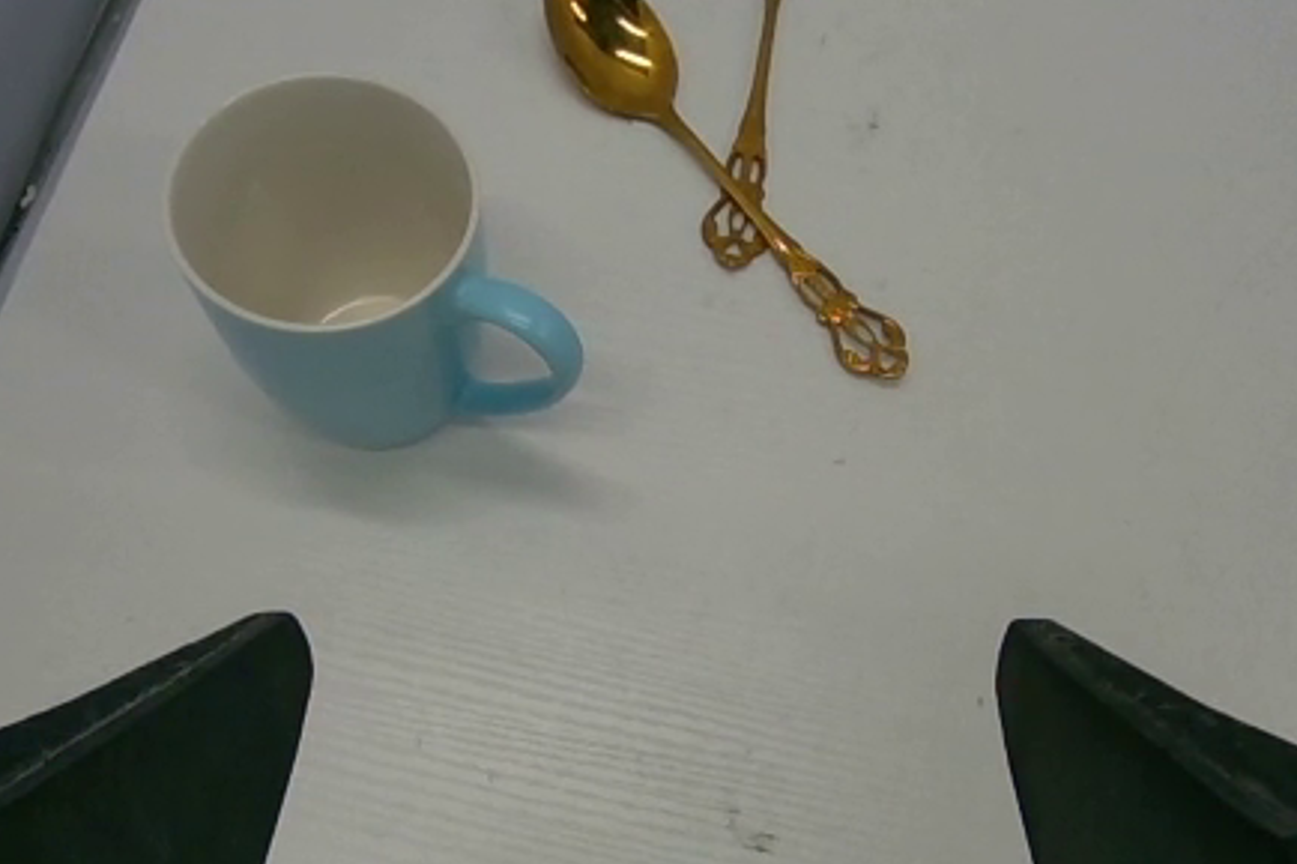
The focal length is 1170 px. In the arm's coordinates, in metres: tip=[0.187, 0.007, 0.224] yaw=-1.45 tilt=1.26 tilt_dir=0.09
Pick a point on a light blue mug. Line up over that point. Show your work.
Light blue mug: at (321, 195)
Where the gripper would land: (610, 826)
Gap right in the picture ≈ -0.094 m
Gap up in the picture ≈ 0.174 m
Picture right, in the arm's axes = (cos(yaw), sin(yaw)) = (cos(-1.45), sin(-1.45)) = (0.121, -0.993)
Picture up, in the arm's axes = (-sin(yaw), cos(yaw)) = (0.993, 0.121)
Move = gap right × picture right + gap up × picture up = -0.094 × (0.121, -0.993) + 0.174 × (0.993, 0.121) = (0.161, 0.114) m
Goal = tip + move = (0.187, 0.007) + (0.161, 0.114) = (0.348, 0.121) m
Length of the move = √(0.161² + 0.114²) = 0.197 m
Already lined up (within 0.02 m)? 0.197 ≥ 0.02, so no
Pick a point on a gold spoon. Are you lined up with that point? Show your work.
Gold spoon: at (611, 40)
Where the gripper would land: (610, 826)
Gap right in the picture ≈ -0.010 m
Gap up in the picture ≈ 0.278 m
Picture right, in the arm's axes = (cos(yaw), sin(yaw)) = (cos(-1.45), sin(-1.45)) = (0.121, -0.993)
Picture up, in the arm's axes = (-sin(yaw), cos(yaw)) = (0.993, 0.121)
Move = gap right × picture right + gap up × picture up = -0.010 × (0.121, -0.993) + 0.278 × (0.993, 0.121) = (0.275, 0.044) m
Goal = tip + move = (0.187, 0.007) + (0.275, 0.044) = (0.462, 0.051) m
Length of the move = √(0.275² + 0.044²) = 0.278 m
Lined up (within 0.02 m)? 0.278 ≥ 0.02, so no
